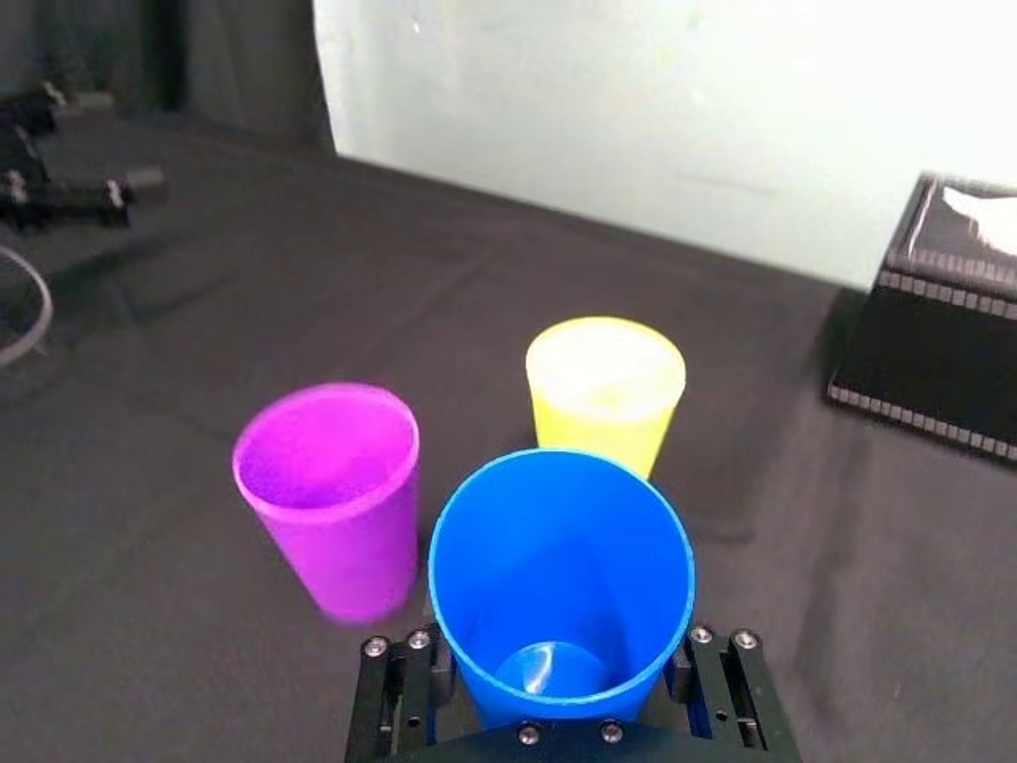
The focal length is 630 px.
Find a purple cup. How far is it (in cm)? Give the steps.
Pixel: (329, 479)
Edge pixels: (325, 385), (325, 612)
Size in pixels = 612 - 385 = 227 px
Physical size ≈ 9.2 cm
Depth = focal length × physical size / size in pixels = 630 × 9.2 / 227 = 25.5 cm
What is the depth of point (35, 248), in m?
0.505
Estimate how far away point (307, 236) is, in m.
0.524
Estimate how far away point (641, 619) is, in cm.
17.2
